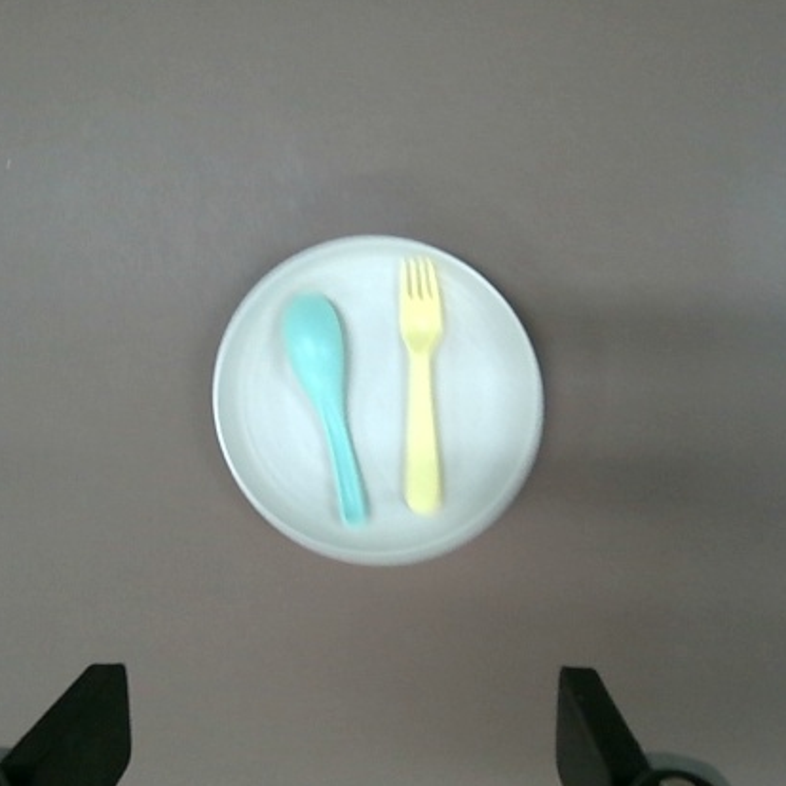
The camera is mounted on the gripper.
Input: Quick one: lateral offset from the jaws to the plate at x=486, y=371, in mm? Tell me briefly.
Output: Around 70 mm right.
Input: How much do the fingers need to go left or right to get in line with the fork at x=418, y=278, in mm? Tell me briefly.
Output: Just about 27 mm right.
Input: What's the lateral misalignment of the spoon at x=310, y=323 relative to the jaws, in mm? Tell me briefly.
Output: 37 mm left, approximately.
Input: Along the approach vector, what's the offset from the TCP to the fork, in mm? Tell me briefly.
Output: 289 mm in the pointing direction.
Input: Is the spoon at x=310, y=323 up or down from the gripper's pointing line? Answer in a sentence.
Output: The gripper should go up.
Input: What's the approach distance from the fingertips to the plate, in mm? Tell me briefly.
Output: 298 mm in the pointing direction.
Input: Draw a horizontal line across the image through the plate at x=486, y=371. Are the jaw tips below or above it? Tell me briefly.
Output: The jaw tips appear below the plate at x=486, y=371 in the image.
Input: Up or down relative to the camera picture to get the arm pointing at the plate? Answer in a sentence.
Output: Head up to aim at the plate.
